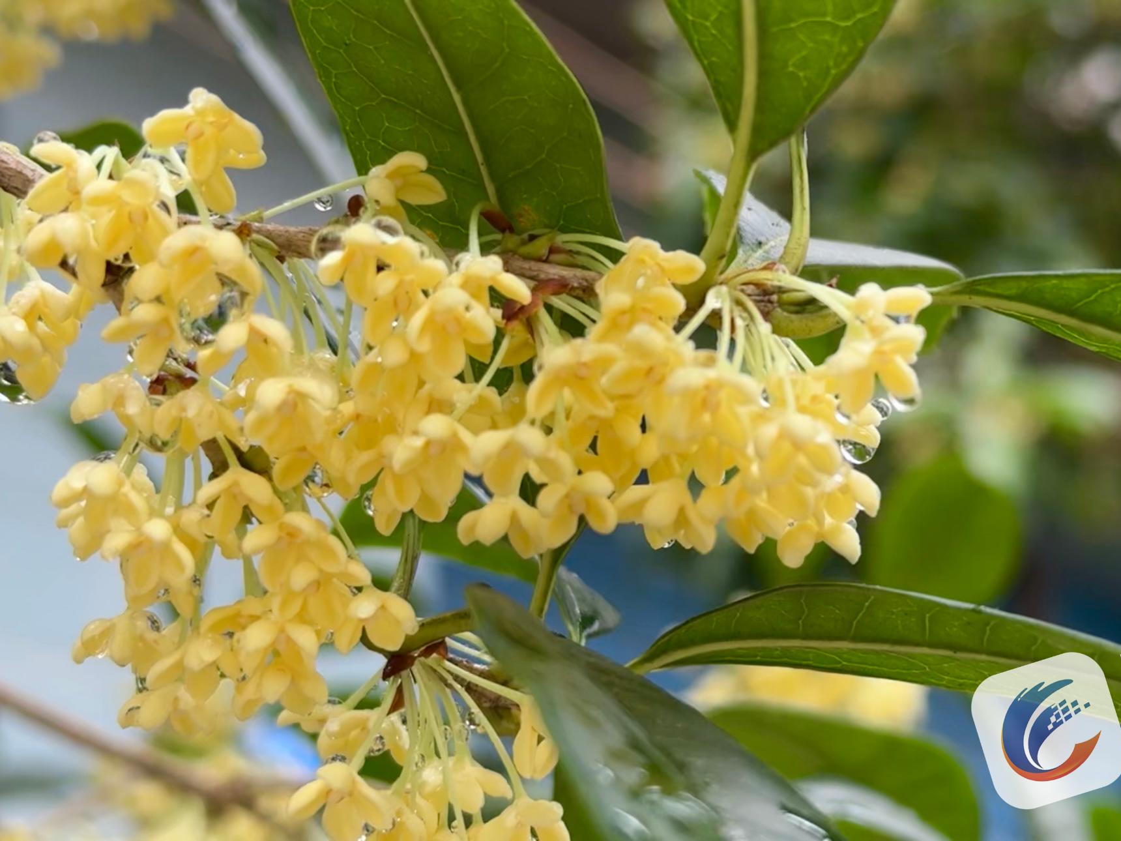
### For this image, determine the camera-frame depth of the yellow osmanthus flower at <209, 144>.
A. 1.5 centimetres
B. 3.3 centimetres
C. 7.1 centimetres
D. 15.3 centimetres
D.

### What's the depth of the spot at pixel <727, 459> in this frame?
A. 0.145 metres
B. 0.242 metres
A.

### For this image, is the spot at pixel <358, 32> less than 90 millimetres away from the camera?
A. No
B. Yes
A.

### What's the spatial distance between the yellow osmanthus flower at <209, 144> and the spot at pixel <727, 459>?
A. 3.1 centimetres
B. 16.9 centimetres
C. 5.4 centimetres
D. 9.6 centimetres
C.

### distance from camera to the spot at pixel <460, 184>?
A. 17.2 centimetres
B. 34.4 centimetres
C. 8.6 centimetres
A.

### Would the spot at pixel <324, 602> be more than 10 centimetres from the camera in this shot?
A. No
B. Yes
B.

